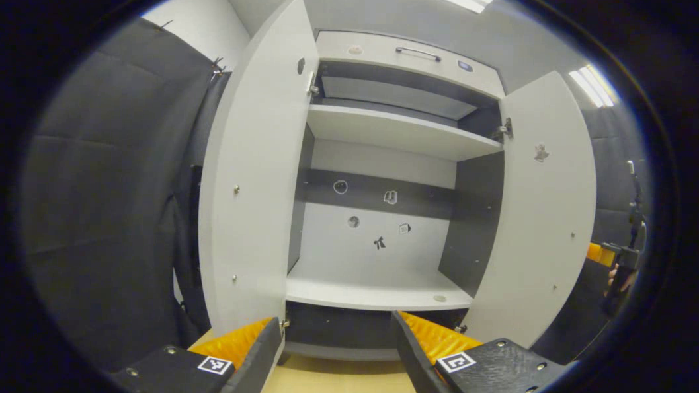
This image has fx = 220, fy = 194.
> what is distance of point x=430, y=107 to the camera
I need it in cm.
63.4
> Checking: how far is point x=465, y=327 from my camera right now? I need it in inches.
14.9
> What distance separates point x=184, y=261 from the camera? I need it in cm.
71.4
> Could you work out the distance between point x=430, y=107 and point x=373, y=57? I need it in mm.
317
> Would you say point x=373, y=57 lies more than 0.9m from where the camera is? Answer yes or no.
No.
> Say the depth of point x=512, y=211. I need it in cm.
37.2
